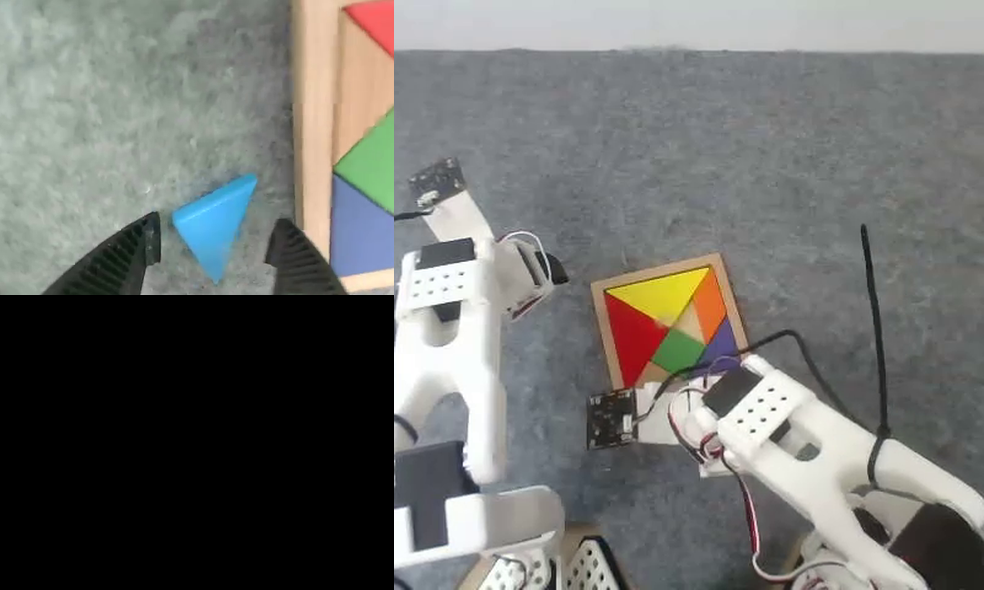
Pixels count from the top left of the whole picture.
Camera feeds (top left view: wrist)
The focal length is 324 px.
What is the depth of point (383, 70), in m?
0.10
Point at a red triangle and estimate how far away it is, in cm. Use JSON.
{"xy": [380, 22], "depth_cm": 9.3}
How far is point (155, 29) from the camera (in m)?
0.10
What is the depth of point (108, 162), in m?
0.12
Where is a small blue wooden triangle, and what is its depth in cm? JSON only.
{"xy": [212, 231], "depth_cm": 12.1}
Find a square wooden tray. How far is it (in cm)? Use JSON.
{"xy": [312, 108], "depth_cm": 10.4}
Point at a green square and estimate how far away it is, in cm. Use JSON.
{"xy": [380, 166], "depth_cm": 11.3}
